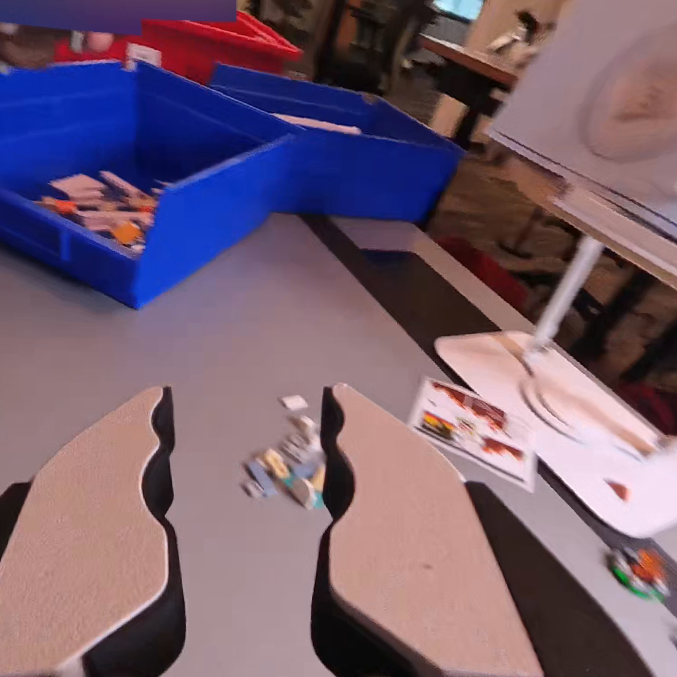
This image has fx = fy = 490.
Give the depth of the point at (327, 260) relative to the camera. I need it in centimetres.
Looking through the camera, the point at (327, 260) is about 58.4 cm away.

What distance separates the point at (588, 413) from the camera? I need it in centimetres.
The depth of the point at (588, 413) is 48.6 cm.

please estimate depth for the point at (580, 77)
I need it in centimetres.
Along the camera's viewing axis, the point at (580, 77) is 43.7 cm out.

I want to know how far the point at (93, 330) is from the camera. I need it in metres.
From the viewpoint of this photo, the point at (93, 330) is 0.345 m away.

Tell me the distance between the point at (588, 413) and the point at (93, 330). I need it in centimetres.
The point at (588, 413) and the point at (93, 330) sit about 43.1 cm from each other.

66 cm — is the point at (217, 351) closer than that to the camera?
Yes

